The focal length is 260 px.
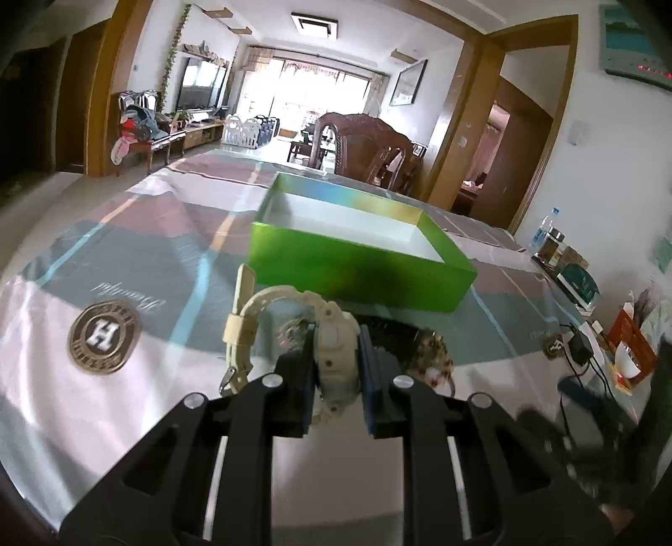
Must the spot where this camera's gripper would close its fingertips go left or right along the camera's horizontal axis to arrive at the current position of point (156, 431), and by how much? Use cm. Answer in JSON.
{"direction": "left", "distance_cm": 4.8}

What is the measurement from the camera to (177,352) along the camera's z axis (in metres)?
0.172

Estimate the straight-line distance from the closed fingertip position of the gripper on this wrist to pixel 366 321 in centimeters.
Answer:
11.5

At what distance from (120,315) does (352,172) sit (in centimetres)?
104.3

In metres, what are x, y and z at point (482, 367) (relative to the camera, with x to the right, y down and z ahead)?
(0.178, 0.123, 0.261)

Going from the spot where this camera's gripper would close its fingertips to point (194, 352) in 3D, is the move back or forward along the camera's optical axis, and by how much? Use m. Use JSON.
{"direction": "forward", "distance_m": 0.049}

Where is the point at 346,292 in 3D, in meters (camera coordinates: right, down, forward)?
(0.011, 0.029, 0.289)

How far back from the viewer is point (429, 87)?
8.913 ft

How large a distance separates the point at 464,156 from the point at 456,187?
31.6 centimetres

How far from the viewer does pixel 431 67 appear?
2.667m

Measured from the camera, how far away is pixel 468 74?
1633mm

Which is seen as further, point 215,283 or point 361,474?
point 215,283

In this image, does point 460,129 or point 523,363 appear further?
point 460,129

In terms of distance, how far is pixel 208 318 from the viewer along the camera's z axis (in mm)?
213

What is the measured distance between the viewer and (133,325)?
0.564 ft

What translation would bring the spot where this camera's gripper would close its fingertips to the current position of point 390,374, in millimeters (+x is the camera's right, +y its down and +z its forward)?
(20, 4, -44)

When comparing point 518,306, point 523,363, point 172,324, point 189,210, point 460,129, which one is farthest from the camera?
point 460,129

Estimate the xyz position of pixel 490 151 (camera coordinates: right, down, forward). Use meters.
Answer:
(3.073, -2.292, 4.109)

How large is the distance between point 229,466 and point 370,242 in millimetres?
409

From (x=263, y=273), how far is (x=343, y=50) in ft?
18.927

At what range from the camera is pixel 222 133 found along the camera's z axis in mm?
4222

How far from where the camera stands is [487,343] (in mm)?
302

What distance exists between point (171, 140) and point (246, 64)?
3434 mm

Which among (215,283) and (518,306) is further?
(518,306)

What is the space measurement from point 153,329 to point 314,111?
19.913ft

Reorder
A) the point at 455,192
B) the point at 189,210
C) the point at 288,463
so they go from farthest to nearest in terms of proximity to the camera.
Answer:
the point at 455,192 > the point at 189,210 > the point at 288,463

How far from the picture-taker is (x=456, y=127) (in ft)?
6.293
